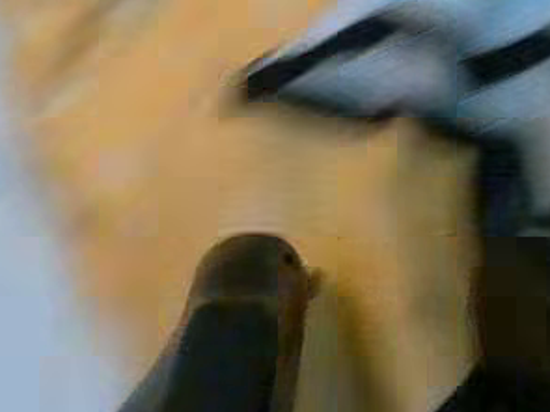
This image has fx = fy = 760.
Checking the spot at <269, 97> against the spot at <282, 261>, the farther from the camera turns out to be the spot at <269, 97>.
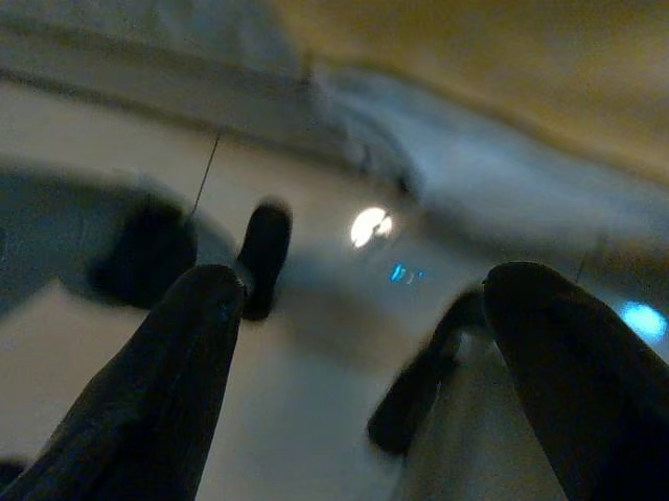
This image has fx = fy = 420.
Checking the spot at <205, 310> against the spot at <108, 437>, the farther from the camera turns out to be the spot at <205, 310>.
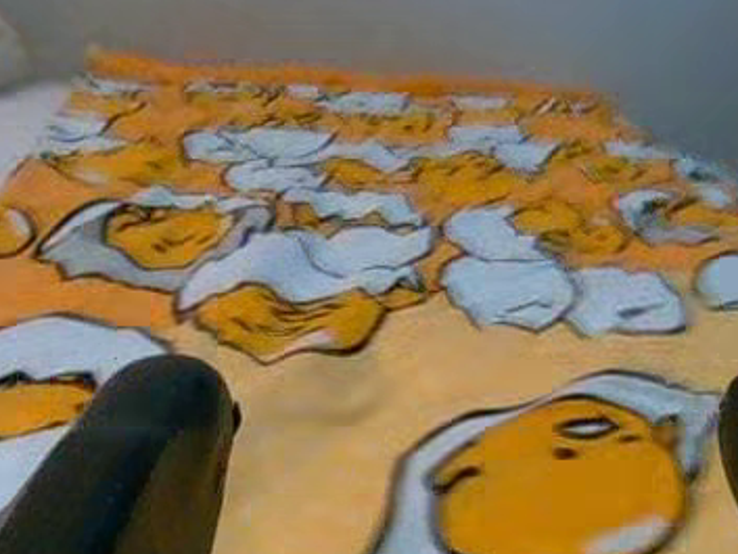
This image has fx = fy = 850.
Checking the spot at <174, 262> against the spot at <327, 166>, the farther from the camera turns out to be the spot at <327, 166>.
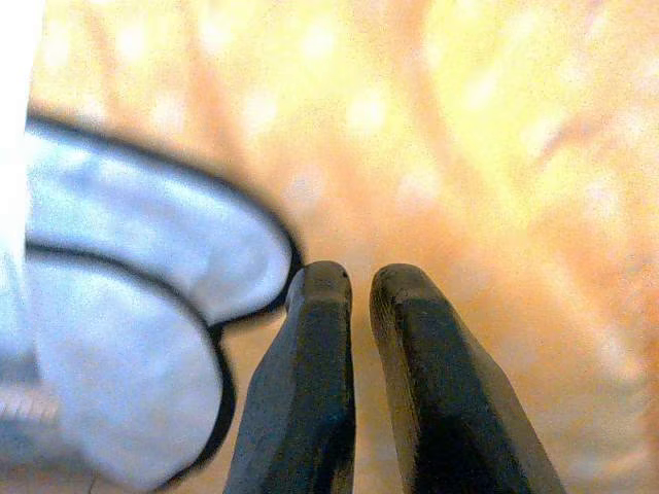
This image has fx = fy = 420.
Checking the spot at <284, 248> against the spot at <401, 275>, the farther from the camera turns out to be the spot at <284, 248>.
